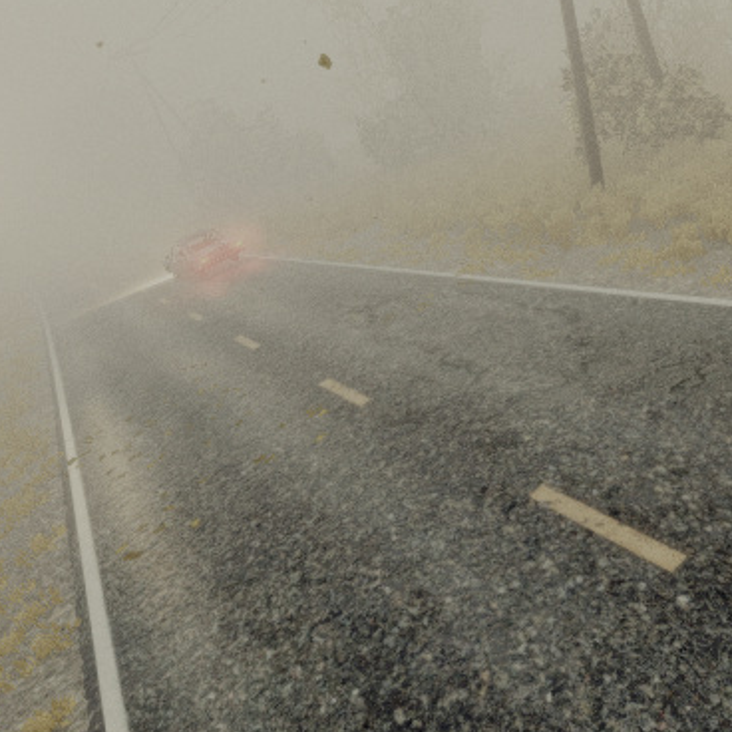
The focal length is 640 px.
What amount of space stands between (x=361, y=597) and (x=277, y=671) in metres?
0.79

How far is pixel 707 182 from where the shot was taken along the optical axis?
35.1 ft

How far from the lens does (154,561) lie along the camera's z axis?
24.5ft

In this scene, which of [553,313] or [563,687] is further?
[553,313]

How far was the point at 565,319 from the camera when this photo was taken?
27.2 feet

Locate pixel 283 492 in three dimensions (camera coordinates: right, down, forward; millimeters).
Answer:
(-864, 1397, 7428)

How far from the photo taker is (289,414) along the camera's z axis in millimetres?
9294

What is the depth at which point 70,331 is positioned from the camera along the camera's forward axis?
25192mm

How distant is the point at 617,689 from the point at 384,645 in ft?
5.78

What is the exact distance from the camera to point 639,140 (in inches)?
612

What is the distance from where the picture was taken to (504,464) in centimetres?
595

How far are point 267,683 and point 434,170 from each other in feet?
74.8

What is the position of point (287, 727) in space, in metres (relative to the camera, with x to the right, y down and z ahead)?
(-0.50, 2.46, 4.60)

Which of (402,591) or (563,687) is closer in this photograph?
(563,687)

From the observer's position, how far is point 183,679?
5578 mm

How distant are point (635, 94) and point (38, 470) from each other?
575 inches

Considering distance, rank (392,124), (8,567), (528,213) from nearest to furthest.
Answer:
(8,567), (528,213), (392,124)

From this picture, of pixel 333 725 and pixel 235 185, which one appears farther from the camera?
pixel 235 185

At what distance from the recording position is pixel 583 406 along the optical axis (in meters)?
6.21

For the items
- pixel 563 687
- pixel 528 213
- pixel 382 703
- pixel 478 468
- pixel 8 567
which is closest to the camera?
pixel 563 687

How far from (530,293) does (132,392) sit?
8554 mm

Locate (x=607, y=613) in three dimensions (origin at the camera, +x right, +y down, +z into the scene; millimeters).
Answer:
(1593, 1618, 4036)
